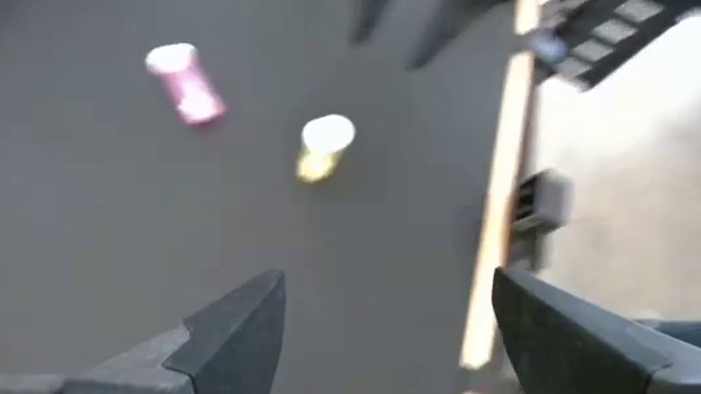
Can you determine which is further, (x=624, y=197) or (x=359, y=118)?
(x=624, y=197)

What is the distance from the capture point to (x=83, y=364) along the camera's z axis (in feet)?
0.88

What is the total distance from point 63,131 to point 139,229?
0.10 m

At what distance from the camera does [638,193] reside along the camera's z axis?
5.209 feet

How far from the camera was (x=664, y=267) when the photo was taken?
1.49 metres

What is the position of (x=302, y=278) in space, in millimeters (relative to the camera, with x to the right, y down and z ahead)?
(-38, 63, 328)

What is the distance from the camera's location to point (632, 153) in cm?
165.6

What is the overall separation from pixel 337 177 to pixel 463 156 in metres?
0.13

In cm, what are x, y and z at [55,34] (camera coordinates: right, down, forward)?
(-24.4, -13.4, 35.2)

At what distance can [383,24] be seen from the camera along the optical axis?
452mm

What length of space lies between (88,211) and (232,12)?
22.6 centimetres

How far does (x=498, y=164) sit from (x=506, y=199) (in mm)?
38

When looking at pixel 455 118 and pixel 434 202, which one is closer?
pixel 434 202

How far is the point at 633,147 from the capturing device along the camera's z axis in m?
1.67

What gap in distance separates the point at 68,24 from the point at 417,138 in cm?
31.7

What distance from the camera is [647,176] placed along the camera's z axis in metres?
1.64

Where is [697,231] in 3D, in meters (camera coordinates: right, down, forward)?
(1.322, 0.130, 1.598)

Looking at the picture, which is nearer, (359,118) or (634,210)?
(359,118)

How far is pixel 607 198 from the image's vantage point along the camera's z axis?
153.5 cm

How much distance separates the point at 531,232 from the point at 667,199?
1.64m

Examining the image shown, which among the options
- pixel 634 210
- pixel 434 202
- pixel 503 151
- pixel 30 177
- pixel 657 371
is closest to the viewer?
pixel 657 371

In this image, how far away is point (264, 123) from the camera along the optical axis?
371 millimetres

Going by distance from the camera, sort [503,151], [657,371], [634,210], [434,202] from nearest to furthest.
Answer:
[657,371] → [434,202] → [503,151] → [634,210]
